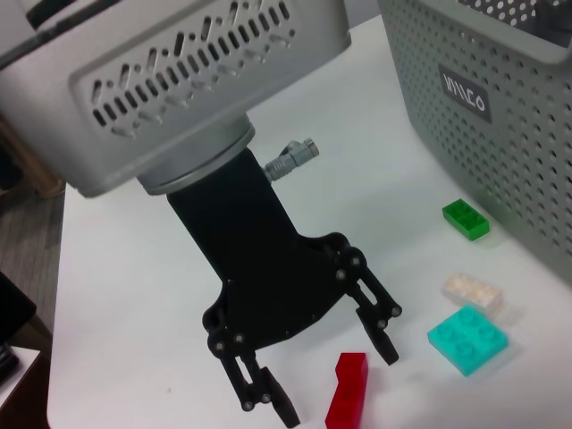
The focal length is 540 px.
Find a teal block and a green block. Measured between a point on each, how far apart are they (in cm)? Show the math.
Teal block: pixel (466, 338), depth: about 30.7 cm
Green block: pixel (465, 219), depth: about 36.9 cm
Gap in the image plane: about 6.9 cm
Depth gap = 36.9 - 30.7 = 6.2 cm
Distance = sqrt(gap in the image plane^2 + depth gap^2) = sqrt(6.9^2 + 6.2^2) = 9.3 cm
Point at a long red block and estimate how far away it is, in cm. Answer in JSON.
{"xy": [348, 391], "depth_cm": 30.5}
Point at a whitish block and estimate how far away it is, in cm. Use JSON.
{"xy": [474, 290], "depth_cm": 32.9}
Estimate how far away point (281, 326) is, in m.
0.248
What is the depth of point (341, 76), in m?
0.608
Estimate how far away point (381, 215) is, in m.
0.418
